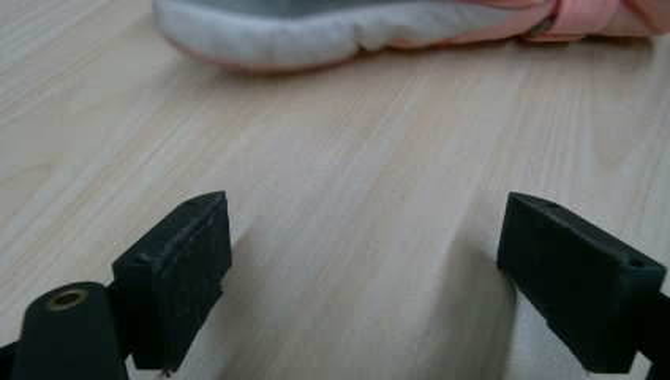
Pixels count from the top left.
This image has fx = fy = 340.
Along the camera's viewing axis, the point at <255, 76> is 0.138 m out.
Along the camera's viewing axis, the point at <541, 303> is 0.076 m out.
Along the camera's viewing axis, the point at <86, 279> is 0.100 m out.
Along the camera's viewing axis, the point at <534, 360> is 0.091 m out.
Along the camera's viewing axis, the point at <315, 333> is 0.094 m out.
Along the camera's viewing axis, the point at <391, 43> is 0.140 m out.
